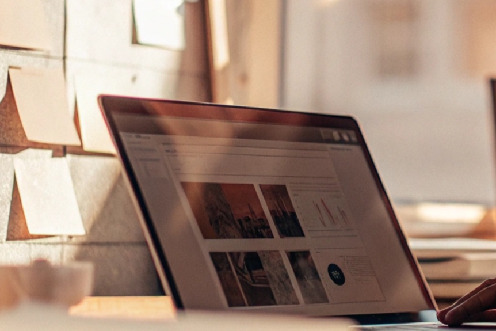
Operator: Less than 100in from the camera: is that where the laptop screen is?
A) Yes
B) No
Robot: A
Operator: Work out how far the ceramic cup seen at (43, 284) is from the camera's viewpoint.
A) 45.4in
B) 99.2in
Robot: A
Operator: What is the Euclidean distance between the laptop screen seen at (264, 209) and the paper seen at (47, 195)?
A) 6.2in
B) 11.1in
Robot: B
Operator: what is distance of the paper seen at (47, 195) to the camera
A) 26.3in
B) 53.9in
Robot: B
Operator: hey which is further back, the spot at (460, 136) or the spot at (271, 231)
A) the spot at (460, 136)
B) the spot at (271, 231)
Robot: A
